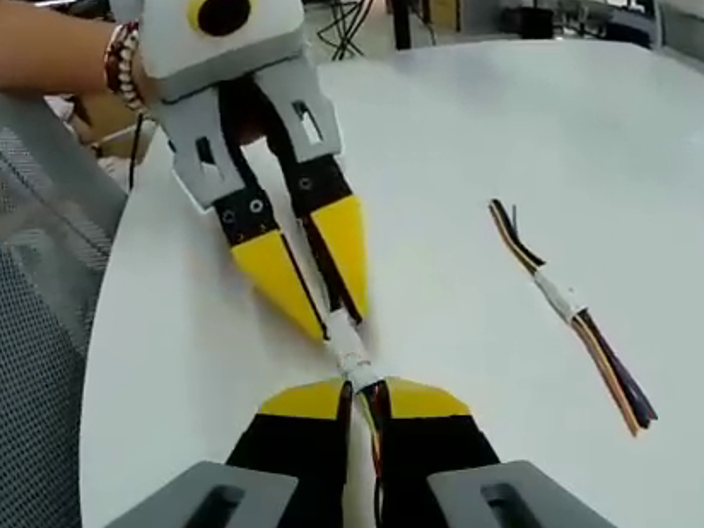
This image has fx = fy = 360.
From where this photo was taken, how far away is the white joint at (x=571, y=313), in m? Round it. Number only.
0.14
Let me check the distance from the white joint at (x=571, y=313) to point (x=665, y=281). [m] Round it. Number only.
0.08
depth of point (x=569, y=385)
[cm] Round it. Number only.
13
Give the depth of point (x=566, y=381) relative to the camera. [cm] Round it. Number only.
13
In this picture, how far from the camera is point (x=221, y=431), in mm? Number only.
137
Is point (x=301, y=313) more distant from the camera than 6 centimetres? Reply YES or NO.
YES
